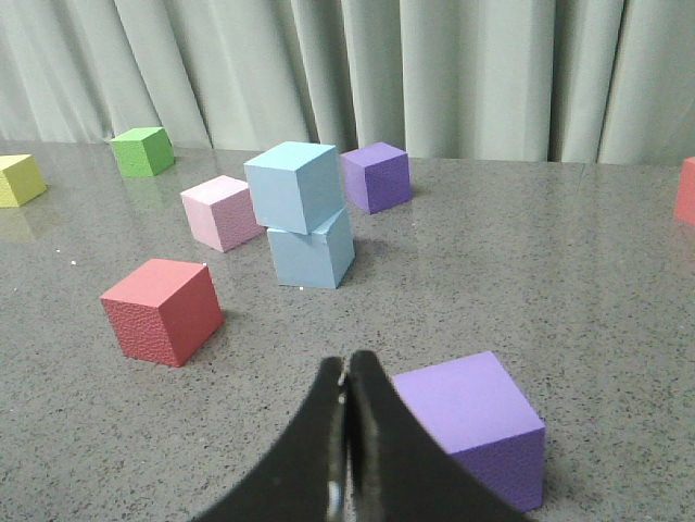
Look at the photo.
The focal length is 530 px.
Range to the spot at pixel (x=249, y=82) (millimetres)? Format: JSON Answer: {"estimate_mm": 840}
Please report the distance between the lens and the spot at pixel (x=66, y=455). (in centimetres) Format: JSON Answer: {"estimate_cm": 37}
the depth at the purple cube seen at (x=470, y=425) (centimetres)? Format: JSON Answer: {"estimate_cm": 27}
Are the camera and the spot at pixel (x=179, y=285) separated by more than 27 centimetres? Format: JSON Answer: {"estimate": true}
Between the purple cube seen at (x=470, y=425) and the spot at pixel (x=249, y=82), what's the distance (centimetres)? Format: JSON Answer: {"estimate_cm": 70}
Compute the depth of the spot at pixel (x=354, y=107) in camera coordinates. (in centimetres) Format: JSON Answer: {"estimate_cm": 79}
